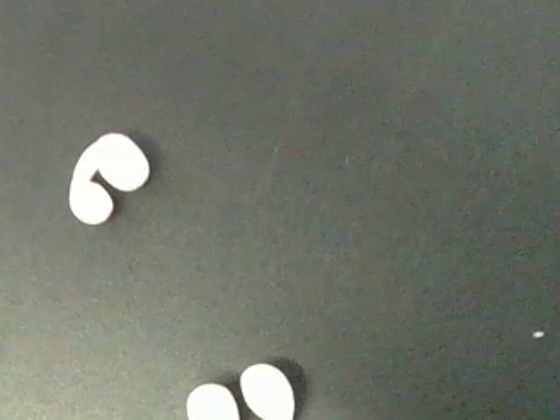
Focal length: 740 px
**Question:** dist point 17,148 to point 305,147 (mm)? Tell me briefly.
**Answer:** Point 17,148 and point 305,147 sit about 98 mm from each other.

**Question:** What's the as-the-crow-flies distance from point 123,62 to point 111,349 (mm)? Tell me briefly.
**Answer:** A string stretched from point 123,62 to point 111,349 would measure 95 mm.

**Question:** I want to know how far point 4,158 is from the camera. Report lengths in mm. Tell me briefly.
**Answer:** The z-distance from the camera to point 4,158 is 241 mm.

**Question:** please estimate depth for point 305,147
Report lengths in mm. Tell me briefly.
**Answer:** From the viewpoint of this photo, point 305,147 is 223 mm away.

